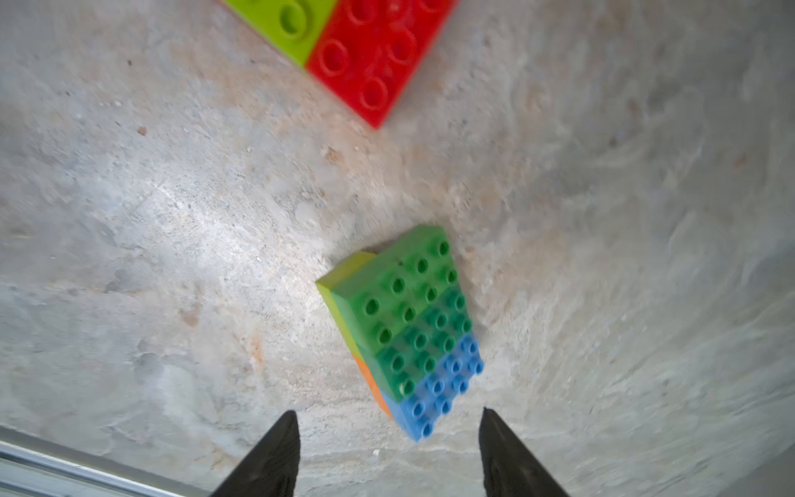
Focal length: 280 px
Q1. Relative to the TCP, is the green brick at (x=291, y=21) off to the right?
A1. no

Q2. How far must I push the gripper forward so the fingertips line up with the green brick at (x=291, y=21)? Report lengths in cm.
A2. about 5.6 centimetres

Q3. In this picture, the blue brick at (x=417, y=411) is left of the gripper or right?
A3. right

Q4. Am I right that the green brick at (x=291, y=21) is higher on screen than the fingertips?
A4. yes

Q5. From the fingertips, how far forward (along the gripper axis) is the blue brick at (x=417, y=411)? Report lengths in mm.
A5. about 44 millimetres

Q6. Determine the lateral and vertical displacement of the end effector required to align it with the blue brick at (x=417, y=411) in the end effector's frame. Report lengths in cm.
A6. right 1.8 centimetres, then down 5.3 centimetres

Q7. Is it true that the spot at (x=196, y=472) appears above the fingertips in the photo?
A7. no

